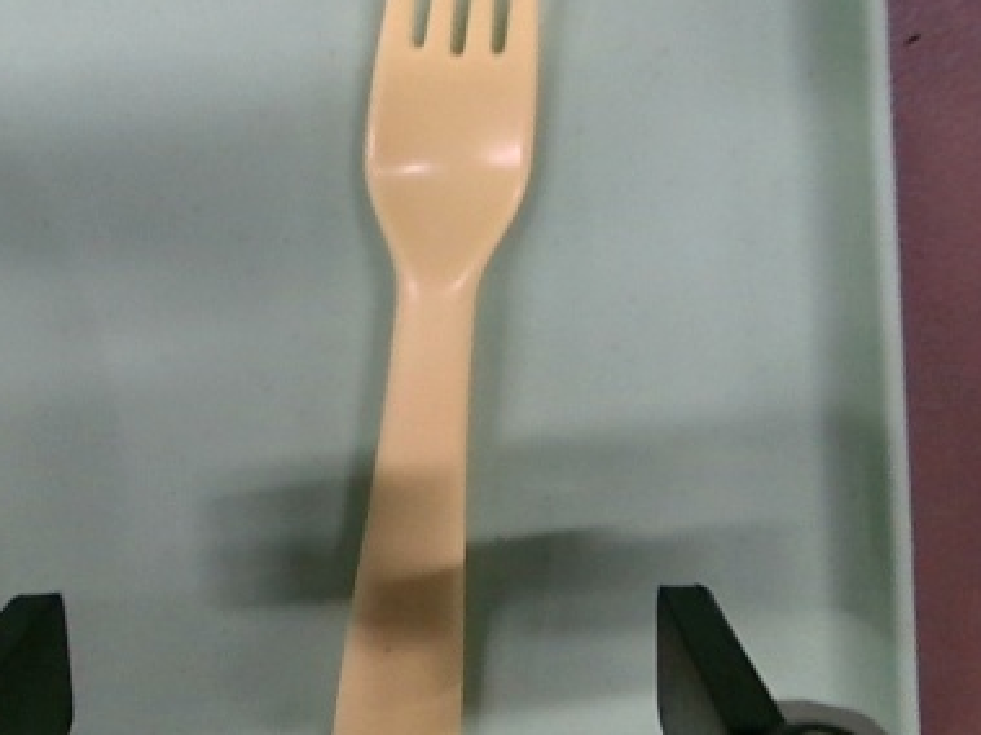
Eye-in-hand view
**How far left/right must the TCP travel to sit in line with the fork near (436, 368) (inches)? Positive means left.**
-0.5

**Quick one: in the hand's frame, is the fork near (436, 368) up or down from the tool line, and how far (inches)? Use signs: + is down.**
-1.6

